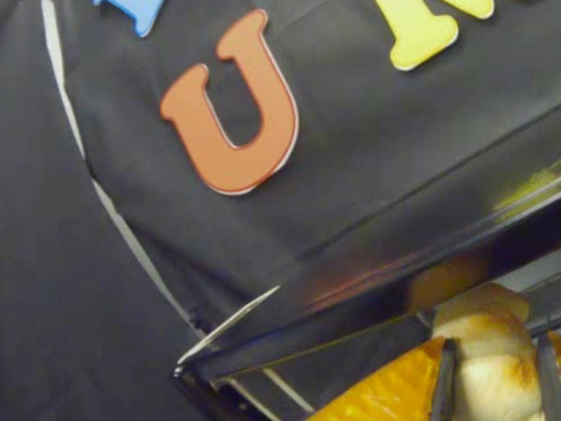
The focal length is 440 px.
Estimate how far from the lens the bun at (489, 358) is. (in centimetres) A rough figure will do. 12
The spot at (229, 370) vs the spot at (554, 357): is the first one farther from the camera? Yes
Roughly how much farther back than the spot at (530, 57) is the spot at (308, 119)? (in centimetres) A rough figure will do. 22
